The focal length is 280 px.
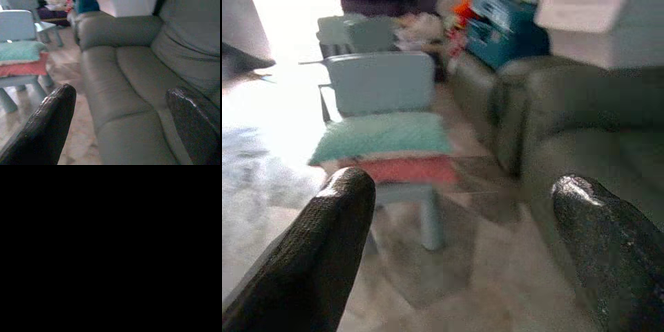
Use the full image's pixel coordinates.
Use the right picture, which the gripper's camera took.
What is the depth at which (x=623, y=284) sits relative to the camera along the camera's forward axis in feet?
0.215

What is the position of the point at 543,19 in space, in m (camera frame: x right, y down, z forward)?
(0.385, -0.567, 1.086)

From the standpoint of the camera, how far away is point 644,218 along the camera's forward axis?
0.068 meters

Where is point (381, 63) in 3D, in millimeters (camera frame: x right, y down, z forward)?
(-218, -352, 963)

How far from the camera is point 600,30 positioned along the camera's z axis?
0.873 metres

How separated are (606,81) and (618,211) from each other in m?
1.004

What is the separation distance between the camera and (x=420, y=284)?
3.235 feet

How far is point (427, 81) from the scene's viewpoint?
3.321 feet

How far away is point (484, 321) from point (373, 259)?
46.2cm

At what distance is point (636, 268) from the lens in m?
0.062

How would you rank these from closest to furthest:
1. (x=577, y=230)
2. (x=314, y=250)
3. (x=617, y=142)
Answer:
(x=314, y=250)
(x=577, y=230)
(x=617, y=142)

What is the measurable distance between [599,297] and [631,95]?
1.029m

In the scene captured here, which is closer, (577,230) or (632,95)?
(577,230)

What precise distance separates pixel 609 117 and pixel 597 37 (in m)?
0.277

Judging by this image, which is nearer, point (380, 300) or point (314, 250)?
point (314, 250)

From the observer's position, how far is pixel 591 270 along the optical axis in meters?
0.078

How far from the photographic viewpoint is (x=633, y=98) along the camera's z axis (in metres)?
0.900
